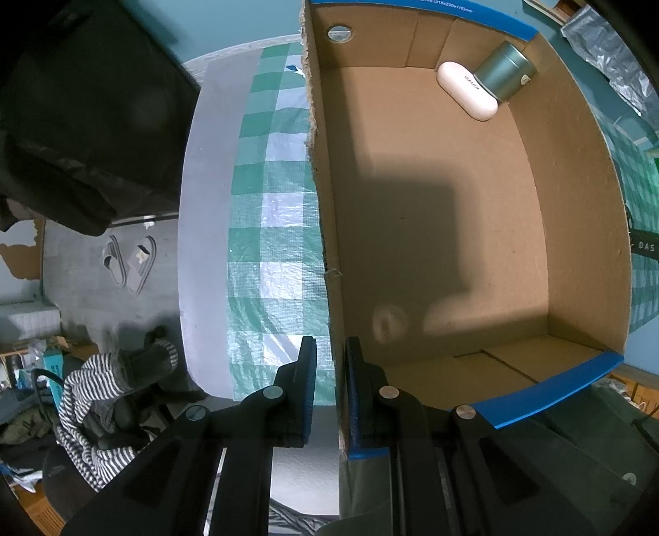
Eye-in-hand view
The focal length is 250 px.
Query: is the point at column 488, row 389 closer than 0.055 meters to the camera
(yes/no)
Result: No.
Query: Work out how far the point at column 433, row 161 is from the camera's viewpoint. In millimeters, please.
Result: 194 millimeters, roughly.
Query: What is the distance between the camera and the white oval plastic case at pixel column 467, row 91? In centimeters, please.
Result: It's about 16.5 centimeters away.
